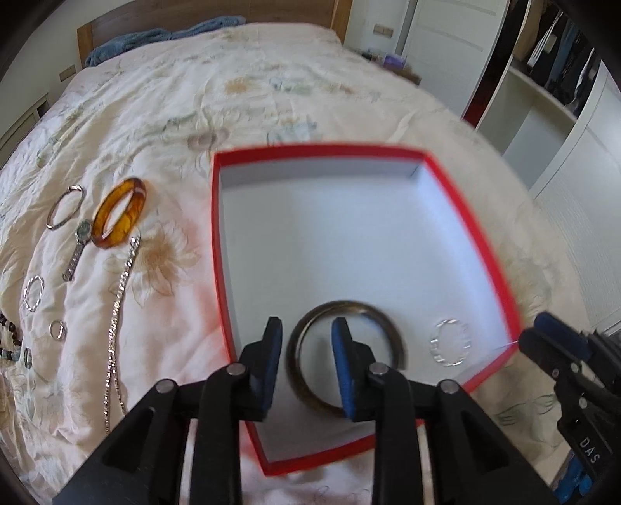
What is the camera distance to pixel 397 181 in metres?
0.230

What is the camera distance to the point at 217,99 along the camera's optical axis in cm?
29.4

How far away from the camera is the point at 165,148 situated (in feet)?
0.697

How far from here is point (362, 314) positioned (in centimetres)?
15.4

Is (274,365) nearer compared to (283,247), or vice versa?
(274,365)

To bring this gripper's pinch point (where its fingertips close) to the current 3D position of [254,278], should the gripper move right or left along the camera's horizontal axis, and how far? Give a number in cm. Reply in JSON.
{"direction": "left", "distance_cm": 3.5}

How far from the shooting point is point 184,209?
0.589ft

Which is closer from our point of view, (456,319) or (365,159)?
(456,319)

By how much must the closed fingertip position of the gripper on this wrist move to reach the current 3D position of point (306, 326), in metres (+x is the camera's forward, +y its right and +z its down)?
(0.012, -0.001, 0.005)

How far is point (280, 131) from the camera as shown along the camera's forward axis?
0.799 ft

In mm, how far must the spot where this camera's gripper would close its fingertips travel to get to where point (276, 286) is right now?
38

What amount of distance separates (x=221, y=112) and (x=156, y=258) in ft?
0.752

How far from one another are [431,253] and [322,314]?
11.7 centimetres

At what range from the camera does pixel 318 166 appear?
7.66 inches

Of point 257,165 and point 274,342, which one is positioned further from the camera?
point 257,165

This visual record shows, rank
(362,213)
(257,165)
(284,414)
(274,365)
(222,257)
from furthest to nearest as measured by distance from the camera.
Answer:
(362,213) > (257,165) > (222,257) > (284,414) > (274,365)

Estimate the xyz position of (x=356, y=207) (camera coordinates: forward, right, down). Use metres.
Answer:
(0.200, 0.042, -0.047)

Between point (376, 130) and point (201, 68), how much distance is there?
498 mm

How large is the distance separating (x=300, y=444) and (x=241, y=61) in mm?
758

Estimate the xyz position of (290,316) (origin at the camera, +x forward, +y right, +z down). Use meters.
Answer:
(0.147, -0.010, 0.035)

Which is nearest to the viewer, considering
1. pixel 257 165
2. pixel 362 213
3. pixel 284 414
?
pixel 284 414

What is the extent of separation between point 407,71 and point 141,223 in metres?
1.820

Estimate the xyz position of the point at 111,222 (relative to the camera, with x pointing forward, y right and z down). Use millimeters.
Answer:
(167, -186, -37)

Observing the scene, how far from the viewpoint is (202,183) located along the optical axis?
195 millimetres

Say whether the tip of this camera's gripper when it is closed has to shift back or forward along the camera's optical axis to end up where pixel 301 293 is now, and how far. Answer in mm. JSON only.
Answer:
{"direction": "forward", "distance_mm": 26}

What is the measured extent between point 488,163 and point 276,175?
353mm

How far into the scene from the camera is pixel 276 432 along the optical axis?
0.363ft
